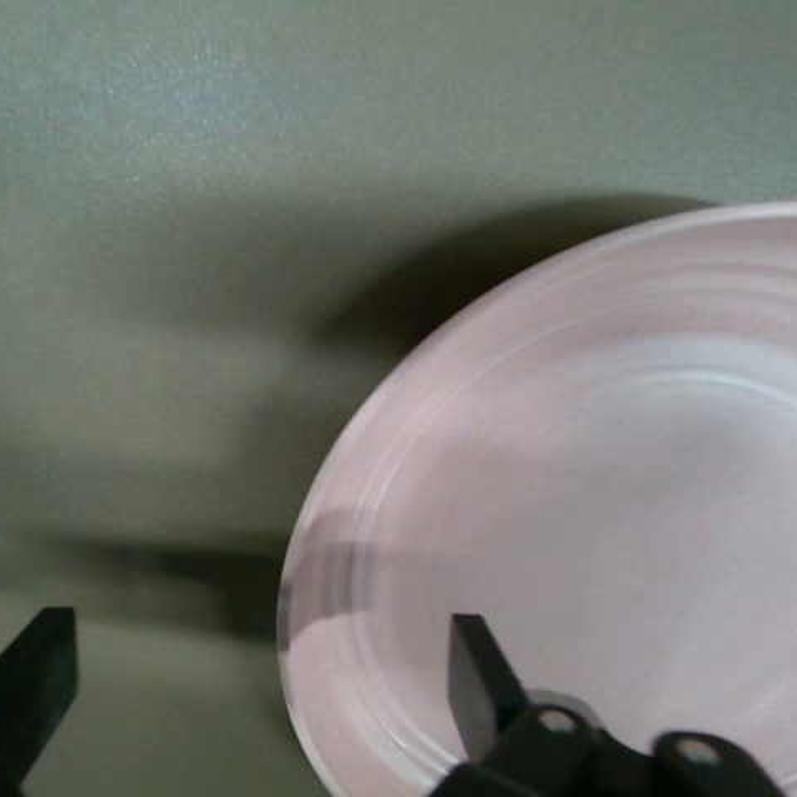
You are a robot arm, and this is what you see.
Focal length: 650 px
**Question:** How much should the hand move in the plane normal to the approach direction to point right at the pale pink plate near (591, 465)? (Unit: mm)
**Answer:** 83 mm right; 47 mm up.

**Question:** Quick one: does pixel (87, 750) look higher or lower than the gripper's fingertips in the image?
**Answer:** Lower.

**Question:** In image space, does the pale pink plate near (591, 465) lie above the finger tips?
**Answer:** Yes.

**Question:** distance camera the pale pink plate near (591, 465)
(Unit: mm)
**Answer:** ~162 mm.

